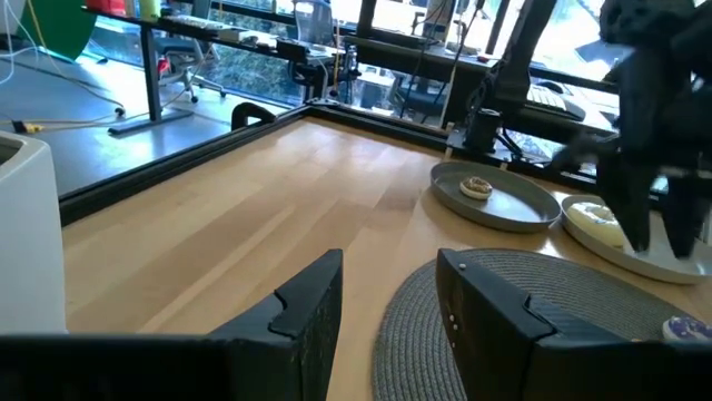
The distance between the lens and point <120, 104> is 3.42 m.
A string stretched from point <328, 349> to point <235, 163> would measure 0.48 m.
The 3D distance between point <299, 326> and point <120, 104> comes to 4.17 m.
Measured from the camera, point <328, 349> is 0.08 m away.
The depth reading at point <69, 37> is 3.72 m.
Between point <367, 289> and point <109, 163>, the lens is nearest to point <367, 289>.
